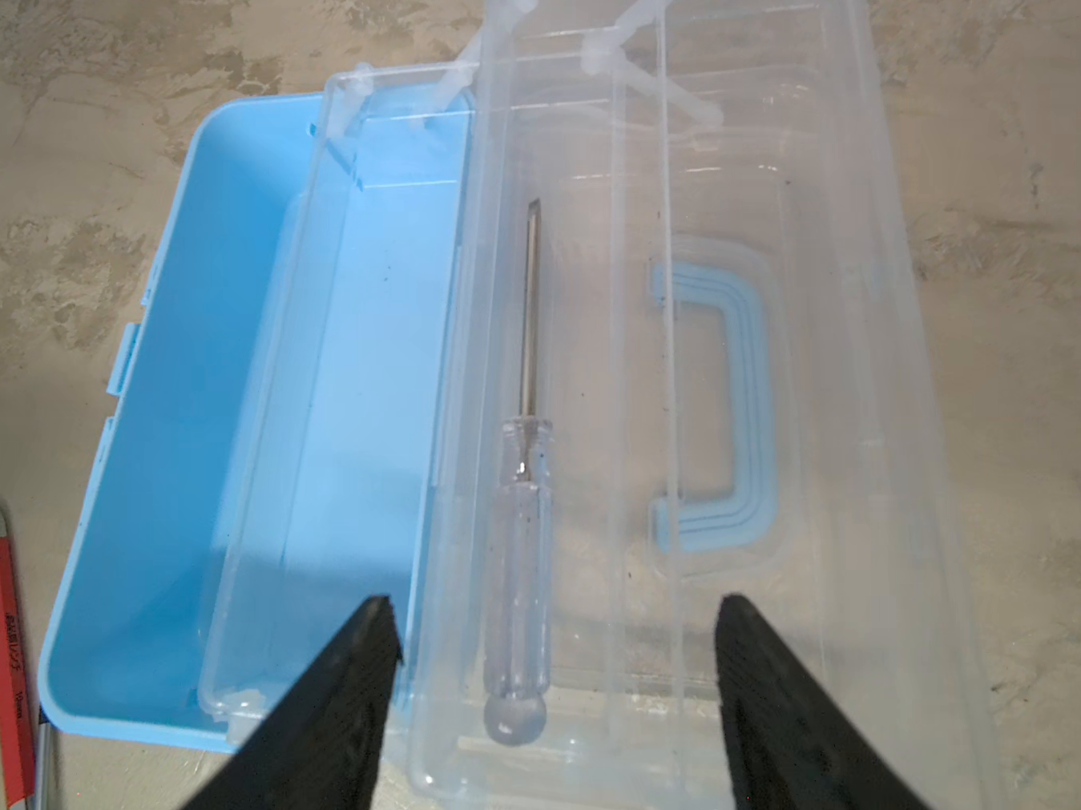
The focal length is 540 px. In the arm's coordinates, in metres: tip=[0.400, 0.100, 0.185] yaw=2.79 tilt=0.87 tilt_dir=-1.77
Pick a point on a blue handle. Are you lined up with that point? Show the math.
Blue handle: pixel (752, 403)
Spot straight below the gripper: (614, 593)
Gap right in the image ~ 0.070 m
Gap up in the image ~ 0.078 m
Image right, in the arm's axes = (cos(yaw), sin(yaw)) = (cos(2.79), sin(2.79)) = (-0.939, 0.344)
Image up, in the arm's axes = (-sin(yaw), cos(yaw)) = (-0.344, -0.939)
Move = gap right * image right + gap up * image up = 0.070 * (-0.939, 0.344) + 0.078 * (-0.344, -0.939) = (-0.093, -0.049) m
Goal = tip + move = (0.400, 0.100) + (-0.093, -0.049) = (0.307, 0.051) m
Distance to move = sqrt((-0.093)**2 + (-0.049)**2) = 0.105 m
Lined up (within 0.02 m)? 0.105 >= 0.02, so no
